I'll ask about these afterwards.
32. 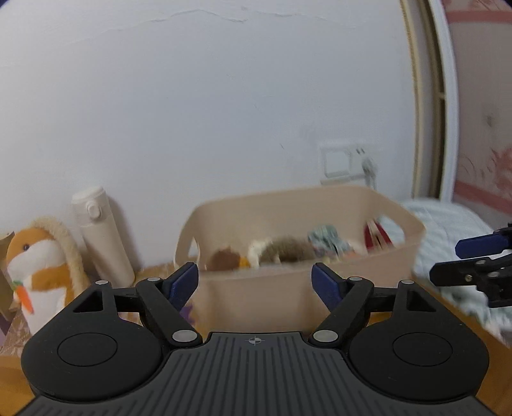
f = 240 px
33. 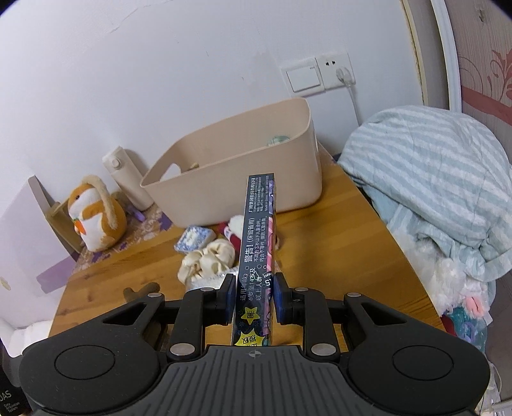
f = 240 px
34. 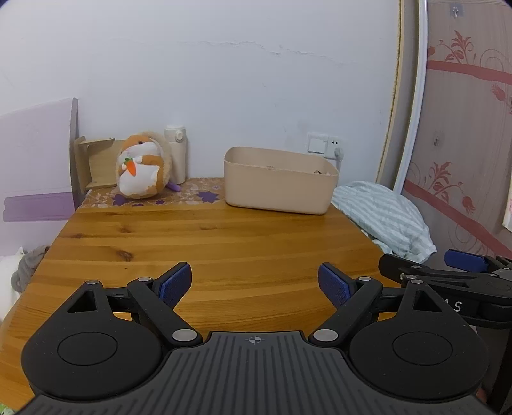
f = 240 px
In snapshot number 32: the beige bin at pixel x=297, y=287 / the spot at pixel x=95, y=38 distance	19 inches.
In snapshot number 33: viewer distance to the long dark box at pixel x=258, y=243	6 inches.
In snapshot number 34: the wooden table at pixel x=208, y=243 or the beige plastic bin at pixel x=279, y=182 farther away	The beige plastic bin.
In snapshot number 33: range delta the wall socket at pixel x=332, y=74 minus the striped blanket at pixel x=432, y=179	7 inches.
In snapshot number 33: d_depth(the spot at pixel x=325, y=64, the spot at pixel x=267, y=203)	11 inches.
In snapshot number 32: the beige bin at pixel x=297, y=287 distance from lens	9 inches.
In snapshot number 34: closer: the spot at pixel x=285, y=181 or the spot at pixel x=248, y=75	The spot at pixel x=285, y=181.
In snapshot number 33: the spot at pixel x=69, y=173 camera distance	21 inches.
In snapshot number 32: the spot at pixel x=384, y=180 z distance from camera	24 inches.
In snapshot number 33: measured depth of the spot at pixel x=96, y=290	17 inches.
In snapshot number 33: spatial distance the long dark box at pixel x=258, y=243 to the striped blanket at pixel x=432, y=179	12 inches.
